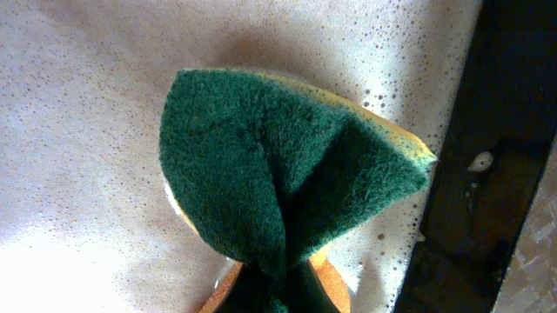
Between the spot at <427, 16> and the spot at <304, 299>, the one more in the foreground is the spot at <304, 299>.
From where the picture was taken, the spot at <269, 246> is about 7 centimetres away.
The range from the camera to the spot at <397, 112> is 11 centimetres.
